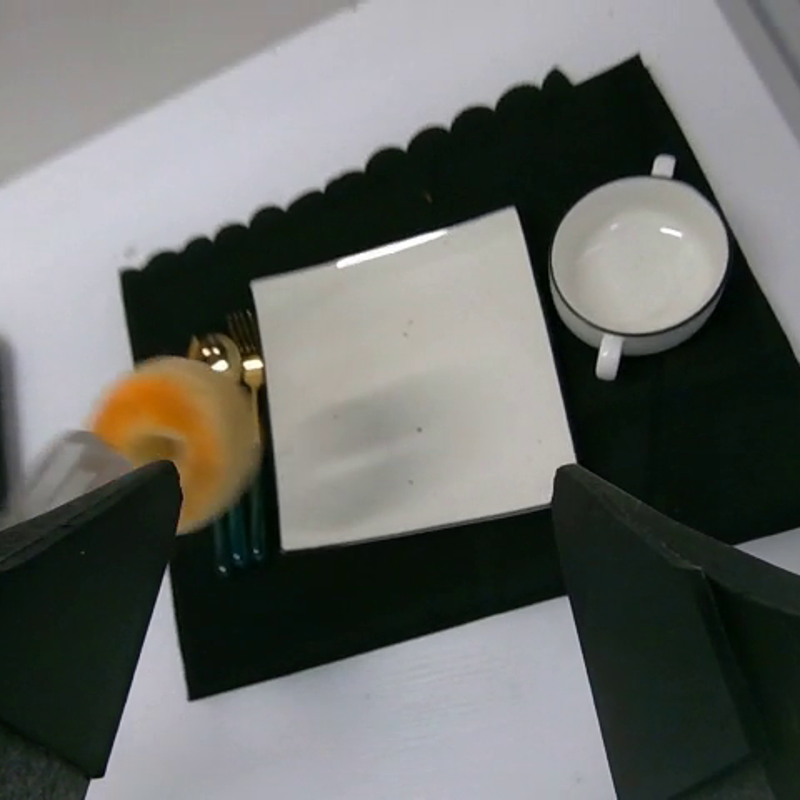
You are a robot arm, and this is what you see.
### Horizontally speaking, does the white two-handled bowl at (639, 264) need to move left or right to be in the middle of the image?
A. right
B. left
B. left

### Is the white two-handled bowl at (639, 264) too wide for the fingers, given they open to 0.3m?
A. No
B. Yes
A. No

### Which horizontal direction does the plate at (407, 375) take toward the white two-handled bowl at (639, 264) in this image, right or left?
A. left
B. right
B. right

